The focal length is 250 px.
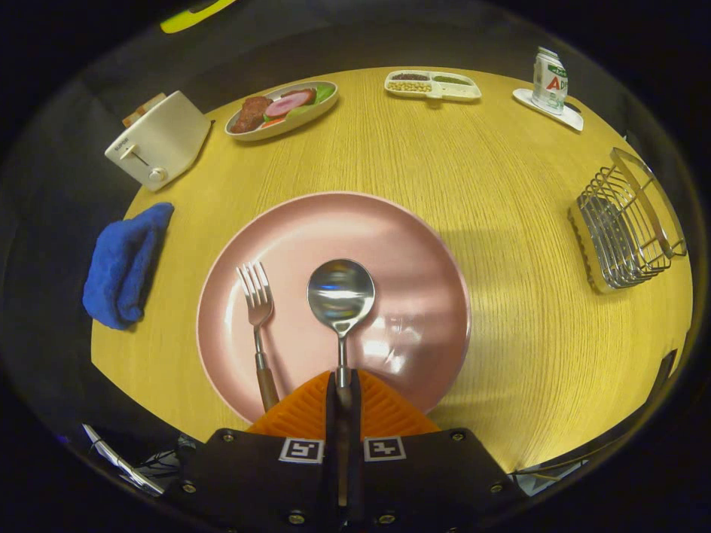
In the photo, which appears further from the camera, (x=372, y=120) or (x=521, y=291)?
(x=372, y=120)

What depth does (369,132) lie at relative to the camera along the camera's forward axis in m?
0.243

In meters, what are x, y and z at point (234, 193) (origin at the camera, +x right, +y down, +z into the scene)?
(-0.143, -0.103, 0.258)

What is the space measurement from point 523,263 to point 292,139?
29.8cm

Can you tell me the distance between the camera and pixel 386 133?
23.8cm

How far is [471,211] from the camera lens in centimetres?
18.8

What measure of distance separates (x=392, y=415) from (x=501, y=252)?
156 mm

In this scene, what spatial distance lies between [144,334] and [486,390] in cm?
39.2

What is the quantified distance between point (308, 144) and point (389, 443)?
31.6cm

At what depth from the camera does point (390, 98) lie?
10.42 inches

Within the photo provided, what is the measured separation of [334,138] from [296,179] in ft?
0.250

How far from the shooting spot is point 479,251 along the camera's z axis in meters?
0.176

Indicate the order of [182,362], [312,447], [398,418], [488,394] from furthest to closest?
[182,362]
[488,394]
[398,418]
[312,447]

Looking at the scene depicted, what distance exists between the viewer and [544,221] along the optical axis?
0.169m

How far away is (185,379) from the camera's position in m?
0.195

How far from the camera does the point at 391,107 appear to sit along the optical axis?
0.255m

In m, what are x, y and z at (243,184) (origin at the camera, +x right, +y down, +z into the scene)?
(-0.133, -0.116, 0.261)

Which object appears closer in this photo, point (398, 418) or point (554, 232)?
point (398, 418)

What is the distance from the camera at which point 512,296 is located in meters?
0.159

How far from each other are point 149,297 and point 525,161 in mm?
491

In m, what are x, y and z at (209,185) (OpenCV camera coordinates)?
(-0.198, -0.131, 0.280)

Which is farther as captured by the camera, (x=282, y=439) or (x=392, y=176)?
(x=392, y=176)

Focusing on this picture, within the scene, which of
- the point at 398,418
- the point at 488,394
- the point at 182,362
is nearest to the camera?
the point at 398,418
